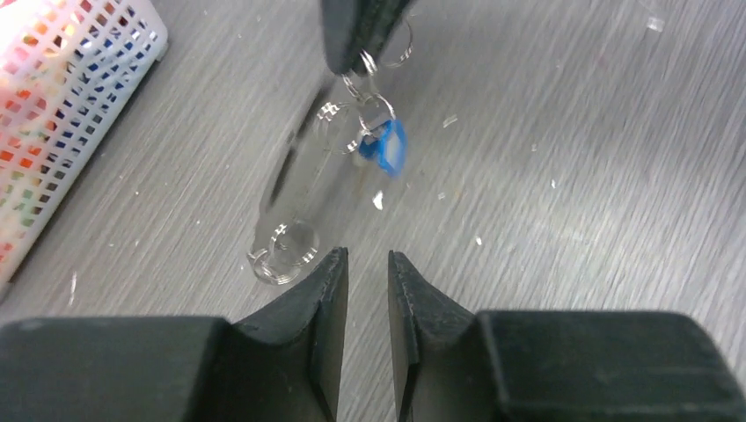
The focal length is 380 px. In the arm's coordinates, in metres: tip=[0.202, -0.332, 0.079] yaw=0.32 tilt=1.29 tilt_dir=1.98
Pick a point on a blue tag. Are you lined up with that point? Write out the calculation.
Blue tag: pixel (392, 142)
Spot straight below the gripper: (405, 290)
Error right in the image ≈ 0.015 m, after correcting for the viewing angle (in raw pixels, the point is left of the landing spot)
Error up in the image ≈ 0.045 m
Image right, in the arm's axes = (cos(yaw), sin(yaw)) = (cos(0.32), sin(0.32)) = (0.949, 0.315)
Image up, in the arm's axes = (-sin(yaw), cos(yaw)) = (-0.315, 0.949)
Move = error right * image right + error up * image up = 0.015 * (0.949, 0.315) + 0.045 * (-0.315, 0.949) = (0.000, 0.047) m
New position = tip + move = (0.202, -0.332) + (0.000, 0.047) = (0.202, -0.285) m
Distance to move = sqrt(0.000^2 + 0.047^2) = 0.047 m
Lined up (within 0.02 m)? 0.047 >= 0.02, so no
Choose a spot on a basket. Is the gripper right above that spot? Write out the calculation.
Basket: pixel (81, 46)
Spot straight below the gripper: (405, 290)
Error right in the image ≈ -0.209 m
Error up in the image ≈ 0.170 m
Image right, in the arm's axes = (cos(yaw), sin(yaw)) = (cos(0.32), sin(0.32)) = (0.949, 0.315)
Image up, in the arm's axes = (-sin(yaw), cos(yaw)) = (-0.315, 0.949)
Move = error right * image right + error up * image up = -0.209 * (0.949, 0.315) + 0.170 * (-0.315, 0.949) = (-0.252, 0.095) m
New position = tip + move = (0.202, -0.332) + (-0.252, 0.095) = (-0.050, -0.237) m
Distance to move = sqrt((-0.252)^2 + 0.095^2) = 0.269 m
Lined up (within 0.02 m)? 0.269 >= 0.02, so no
